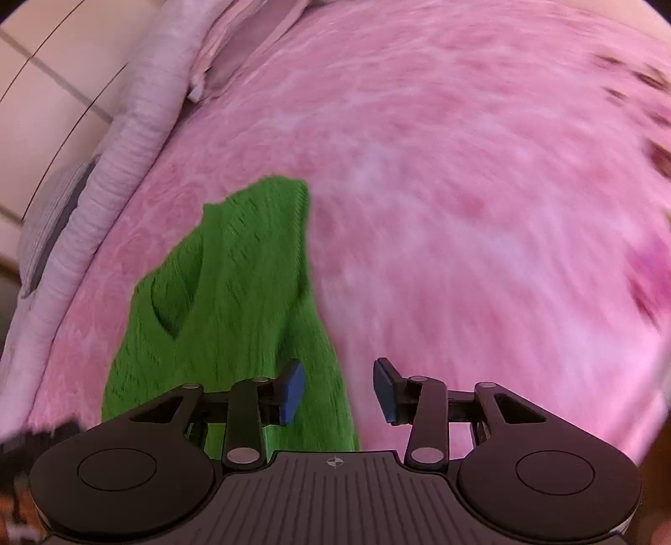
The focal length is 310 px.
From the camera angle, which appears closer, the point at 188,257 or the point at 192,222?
the point at 188,257

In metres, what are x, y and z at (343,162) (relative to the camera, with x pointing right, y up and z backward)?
(0.012, 0.120, -0.273)

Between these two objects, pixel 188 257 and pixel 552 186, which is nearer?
pixel 552 186

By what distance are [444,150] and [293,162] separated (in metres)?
0.156

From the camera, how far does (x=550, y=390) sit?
0.139 metres

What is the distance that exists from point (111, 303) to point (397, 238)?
0.423 metres

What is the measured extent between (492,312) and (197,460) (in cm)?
17.2

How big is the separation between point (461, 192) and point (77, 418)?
600mm

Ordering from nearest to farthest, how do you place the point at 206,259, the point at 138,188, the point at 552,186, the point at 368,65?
the point at 552,186, the point at 206,259, the point at 368,65, the point at 138,188

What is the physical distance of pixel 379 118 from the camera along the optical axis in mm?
274

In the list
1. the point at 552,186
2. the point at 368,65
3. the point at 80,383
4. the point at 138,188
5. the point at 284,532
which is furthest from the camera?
the point at 138,188

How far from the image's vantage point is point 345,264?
23.1 centimetres

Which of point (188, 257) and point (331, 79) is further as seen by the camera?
point (331, 79)

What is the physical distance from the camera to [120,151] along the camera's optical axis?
474mm

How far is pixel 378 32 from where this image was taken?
0.345m

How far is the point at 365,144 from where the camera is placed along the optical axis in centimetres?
26.9

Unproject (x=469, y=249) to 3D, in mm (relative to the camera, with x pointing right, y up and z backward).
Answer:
(91, 29, -191)

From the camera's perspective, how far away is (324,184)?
0.897 feet

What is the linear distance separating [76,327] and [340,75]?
60.2 centimetres

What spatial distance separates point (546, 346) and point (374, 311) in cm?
11.3

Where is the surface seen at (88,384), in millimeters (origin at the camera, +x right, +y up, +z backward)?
(-377, -143, -366)

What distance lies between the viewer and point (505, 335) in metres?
0.162

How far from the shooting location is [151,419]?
7.2 centimetres
